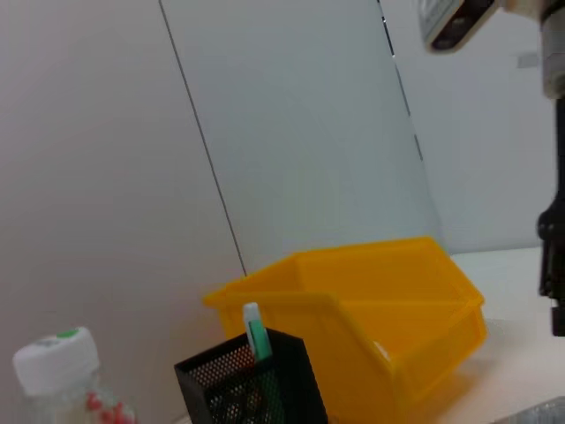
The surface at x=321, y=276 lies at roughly 595 mm from the camera.
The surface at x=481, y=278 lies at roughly 734 mm from the camera.
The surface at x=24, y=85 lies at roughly 512 mm from the camera.
